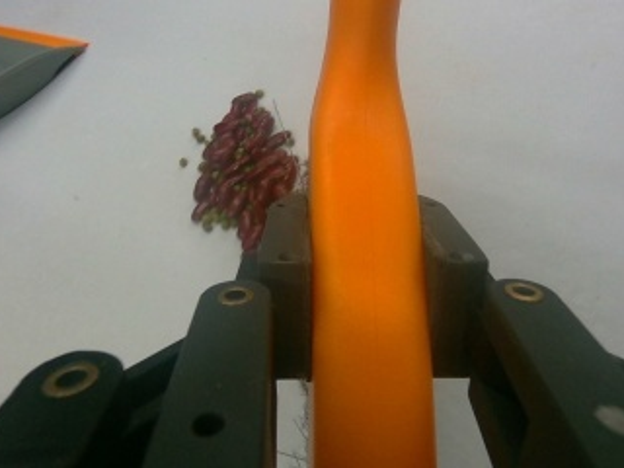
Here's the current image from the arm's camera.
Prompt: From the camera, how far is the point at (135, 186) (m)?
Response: Somewhere near 0.249 metres.

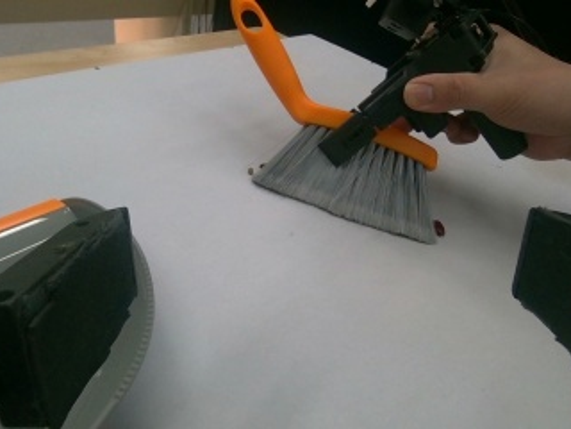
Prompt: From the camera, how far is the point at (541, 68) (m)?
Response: Somewhere near 0.250 metres.

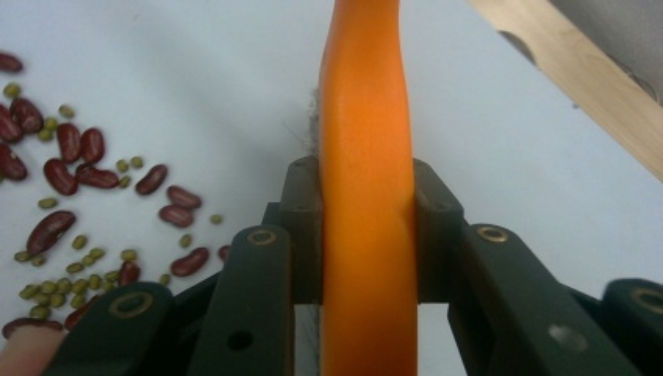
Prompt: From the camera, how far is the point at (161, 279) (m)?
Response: Somewhere near 0.134 metres.

